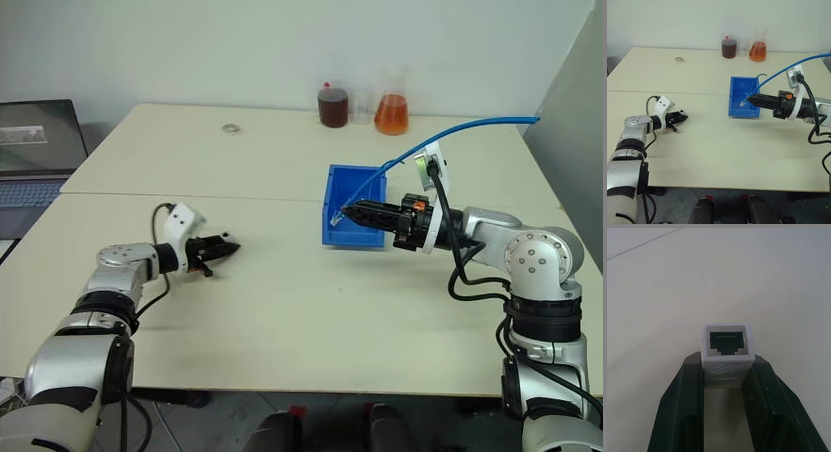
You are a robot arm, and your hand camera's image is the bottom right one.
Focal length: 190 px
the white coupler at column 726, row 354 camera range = 3.0 inches
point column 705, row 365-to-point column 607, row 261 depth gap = 3.6 inches
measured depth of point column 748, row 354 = 3.0 inches
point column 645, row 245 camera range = 7.2 inches
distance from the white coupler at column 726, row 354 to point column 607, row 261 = 6.4 inches
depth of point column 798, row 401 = 2.5 inches
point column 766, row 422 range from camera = 2.4 inches
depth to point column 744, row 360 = 2.9 inches
